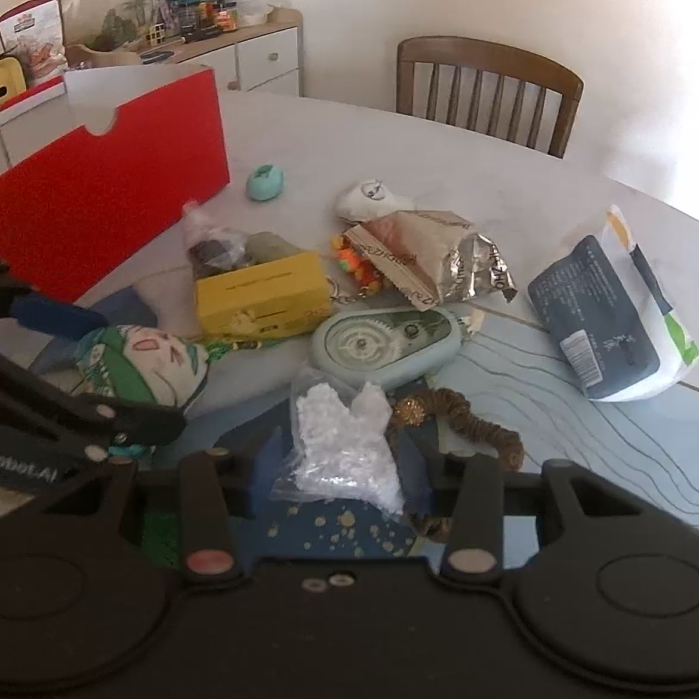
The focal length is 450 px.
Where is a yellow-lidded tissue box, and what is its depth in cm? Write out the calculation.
Pixel: (280, 298)
Endpoints: (199, 320), (328, 286)
Size in the image = sqrt((328 - 199)^2 + (320 - 286)^2) = 133 px
Physical size ≈ 6.8 cm
Distance = focal length * physical size / size in the image = 450 * 6.8 / 133 = 23.0 cm
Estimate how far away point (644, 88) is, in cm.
78.1
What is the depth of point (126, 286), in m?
0.28
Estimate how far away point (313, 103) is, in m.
0.53
